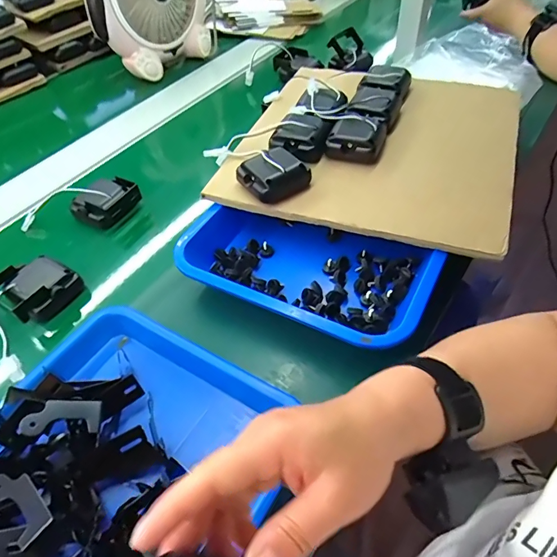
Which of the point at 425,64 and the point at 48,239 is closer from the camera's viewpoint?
the point at 48,239

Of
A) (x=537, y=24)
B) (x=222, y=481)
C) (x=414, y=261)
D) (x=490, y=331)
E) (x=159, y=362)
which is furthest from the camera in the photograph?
(x=537, y=24)

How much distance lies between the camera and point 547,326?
1.087 ft

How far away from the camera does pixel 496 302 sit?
3.852 feet

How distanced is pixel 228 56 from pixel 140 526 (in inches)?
33.87

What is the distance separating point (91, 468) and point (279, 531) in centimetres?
21.0

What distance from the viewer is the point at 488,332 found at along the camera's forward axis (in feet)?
1.105

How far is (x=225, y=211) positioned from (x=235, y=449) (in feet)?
1.143

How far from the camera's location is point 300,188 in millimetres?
497

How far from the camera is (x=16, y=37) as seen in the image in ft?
2.708

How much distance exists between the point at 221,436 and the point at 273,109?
474 mm

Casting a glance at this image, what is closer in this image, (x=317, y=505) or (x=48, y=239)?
(x=317, y=505)

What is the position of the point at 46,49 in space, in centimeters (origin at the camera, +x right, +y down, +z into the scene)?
(-47.2, -46.7, 86.9)

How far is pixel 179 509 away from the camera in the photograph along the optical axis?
0.191 m

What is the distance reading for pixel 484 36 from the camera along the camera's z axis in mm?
752

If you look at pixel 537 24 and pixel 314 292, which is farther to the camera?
pixel 537 24

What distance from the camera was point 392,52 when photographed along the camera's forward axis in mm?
873

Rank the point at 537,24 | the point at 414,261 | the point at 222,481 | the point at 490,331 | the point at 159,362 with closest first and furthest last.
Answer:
the point at 222,481, the point at 490,331, the point at 159,362, the point at 414,261, the point at 537,24

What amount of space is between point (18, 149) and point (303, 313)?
0.866m

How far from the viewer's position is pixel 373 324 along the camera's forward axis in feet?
1.373

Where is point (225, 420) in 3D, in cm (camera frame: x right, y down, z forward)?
(-4.7, 12.6, 37.9)

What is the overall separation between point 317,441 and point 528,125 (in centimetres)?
77.7

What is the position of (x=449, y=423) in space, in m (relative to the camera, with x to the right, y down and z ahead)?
(0.103, 0.088, 0.257)
